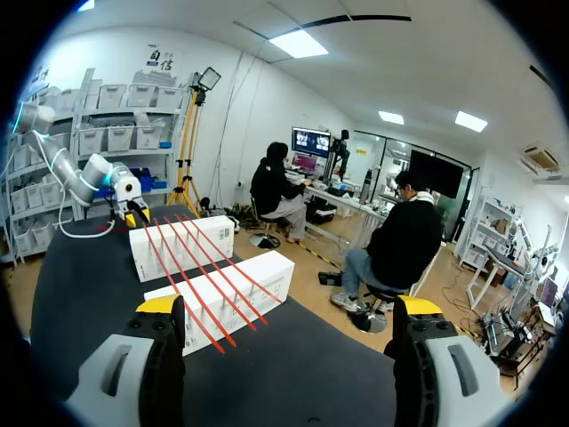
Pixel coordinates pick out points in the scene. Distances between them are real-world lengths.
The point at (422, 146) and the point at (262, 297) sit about 6.2 metres from each other.
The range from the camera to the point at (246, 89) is 2.4 metres.
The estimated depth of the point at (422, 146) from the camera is 4.4 metres.
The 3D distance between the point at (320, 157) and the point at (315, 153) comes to 0.1 metres.
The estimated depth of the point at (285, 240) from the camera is 2.4 metres.
